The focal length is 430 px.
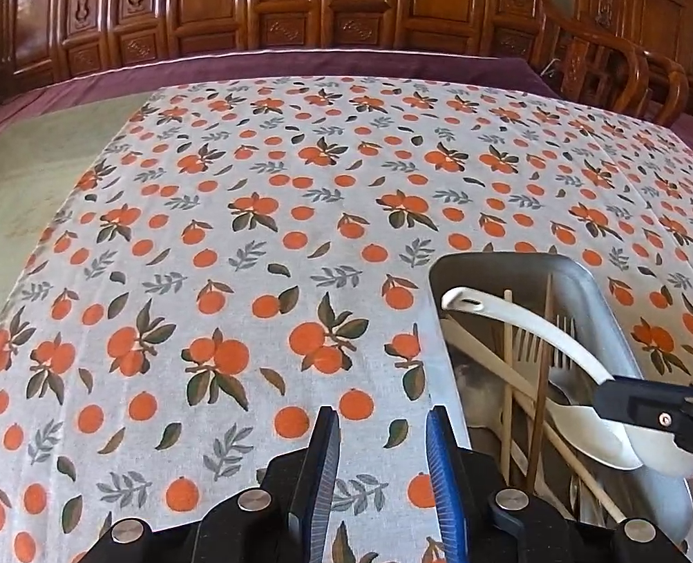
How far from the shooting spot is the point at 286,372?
267 millimetres

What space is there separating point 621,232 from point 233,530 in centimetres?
46.0

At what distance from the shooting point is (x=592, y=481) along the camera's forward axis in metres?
0.195

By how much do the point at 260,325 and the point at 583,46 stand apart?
3.522ft

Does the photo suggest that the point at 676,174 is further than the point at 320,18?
No

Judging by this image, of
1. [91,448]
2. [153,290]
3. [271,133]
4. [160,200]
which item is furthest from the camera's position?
[271,133]

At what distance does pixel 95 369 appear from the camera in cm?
26.3

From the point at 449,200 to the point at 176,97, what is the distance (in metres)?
0.468

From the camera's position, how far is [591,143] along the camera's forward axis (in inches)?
21.00

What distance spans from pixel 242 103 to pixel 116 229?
0.951ft

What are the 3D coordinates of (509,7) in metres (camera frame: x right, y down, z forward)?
(0.479, -0.866, 1.053)

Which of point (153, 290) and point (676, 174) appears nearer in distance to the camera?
point (153, 290)

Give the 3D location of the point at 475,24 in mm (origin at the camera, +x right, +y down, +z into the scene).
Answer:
(374, -800, 1091)

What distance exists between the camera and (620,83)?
75.6cm

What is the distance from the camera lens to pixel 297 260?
33.8 centimetres

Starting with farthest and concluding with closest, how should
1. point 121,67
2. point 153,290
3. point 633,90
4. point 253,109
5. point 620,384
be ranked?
1. point 121,67
2. point 633,90
3. point 253,109
4. point 153,290
5. point 620,384

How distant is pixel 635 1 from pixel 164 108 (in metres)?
1.490

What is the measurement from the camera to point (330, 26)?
111.5cm

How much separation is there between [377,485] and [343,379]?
7.3cm

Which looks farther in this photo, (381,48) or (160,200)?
(381,48)

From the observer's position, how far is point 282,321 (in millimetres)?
296

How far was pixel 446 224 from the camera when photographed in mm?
375

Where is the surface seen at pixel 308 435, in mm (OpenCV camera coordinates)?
(-23, 90, 238)
